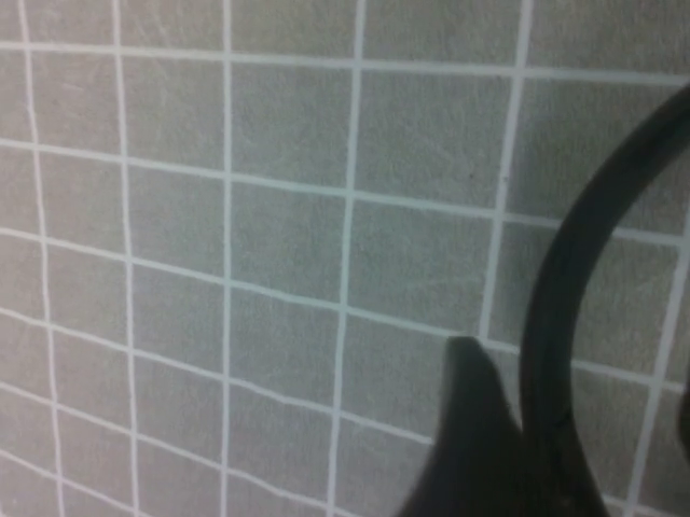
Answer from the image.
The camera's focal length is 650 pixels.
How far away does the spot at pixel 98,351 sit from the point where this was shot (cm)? 26.9 cm
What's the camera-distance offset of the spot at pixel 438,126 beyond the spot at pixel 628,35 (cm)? 2.7 cm
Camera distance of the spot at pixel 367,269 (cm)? 20.2 cm
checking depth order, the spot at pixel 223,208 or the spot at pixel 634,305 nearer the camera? the spot at pixel 634,305
